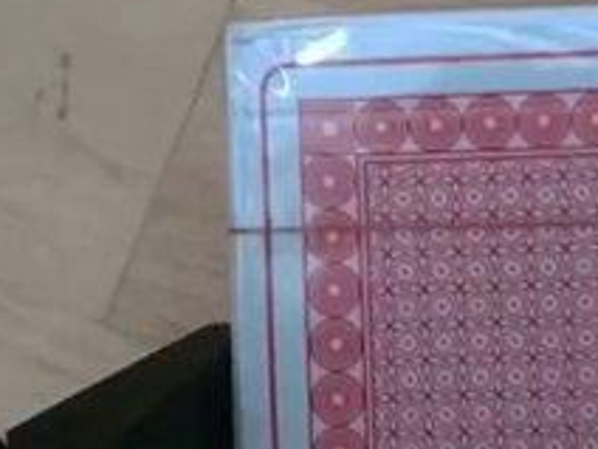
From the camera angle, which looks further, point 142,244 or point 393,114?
point 142,244

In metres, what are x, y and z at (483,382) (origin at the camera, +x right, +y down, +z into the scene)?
(0.019, 0.016, 0.092)

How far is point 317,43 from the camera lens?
0.312 feet

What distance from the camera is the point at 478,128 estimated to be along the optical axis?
92 mm

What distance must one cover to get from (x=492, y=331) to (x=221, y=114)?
0.150 feet

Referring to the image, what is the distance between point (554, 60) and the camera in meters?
0.091

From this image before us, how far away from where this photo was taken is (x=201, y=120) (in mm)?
117

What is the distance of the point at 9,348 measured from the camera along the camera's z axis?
0.122 meters

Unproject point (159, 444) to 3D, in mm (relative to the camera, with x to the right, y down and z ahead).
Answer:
(-12, 20, 84)

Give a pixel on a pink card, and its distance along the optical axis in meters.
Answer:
(551, 340), 0.091 meters

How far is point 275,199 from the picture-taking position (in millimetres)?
96

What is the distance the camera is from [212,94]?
0.117m

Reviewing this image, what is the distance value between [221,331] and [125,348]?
0.068 feet

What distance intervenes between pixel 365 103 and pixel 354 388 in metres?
0.029

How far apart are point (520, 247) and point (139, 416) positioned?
4.0cm

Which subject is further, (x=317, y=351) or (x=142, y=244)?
(x=142, y=244)

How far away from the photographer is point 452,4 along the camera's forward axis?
0.111 metres
